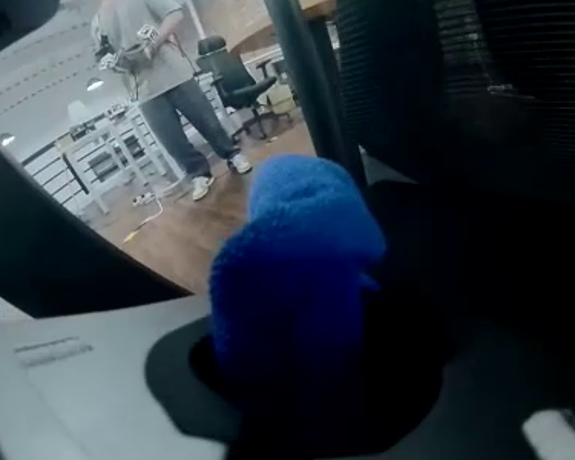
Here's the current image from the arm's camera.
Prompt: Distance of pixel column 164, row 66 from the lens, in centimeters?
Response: 95.3 centimeters

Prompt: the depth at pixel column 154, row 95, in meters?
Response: 1.045 meters

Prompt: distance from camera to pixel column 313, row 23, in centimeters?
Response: 30.0 centimeters

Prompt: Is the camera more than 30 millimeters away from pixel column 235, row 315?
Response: yes

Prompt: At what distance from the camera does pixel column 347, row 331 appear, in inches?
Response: 3.0 inches

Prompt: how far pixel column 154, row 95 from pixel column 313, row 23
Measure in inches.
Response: 45.1 inches

